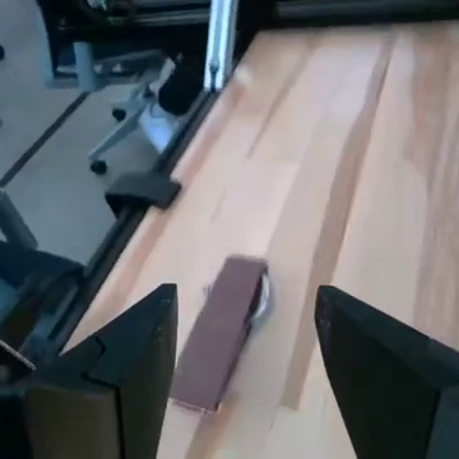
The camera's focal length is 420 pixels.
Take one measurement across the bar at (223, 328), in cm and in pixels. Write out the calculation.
True span ~ 9.0 cm
Edges: (183, 406), (260, 259)
Span in the image = sqrt((260 - 183)**2 + (406 - 259)**2) = 166 px
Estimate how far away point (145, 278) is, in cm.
27.0
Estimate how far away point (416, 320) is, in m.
0.211
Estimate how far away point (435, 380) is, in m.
0.060
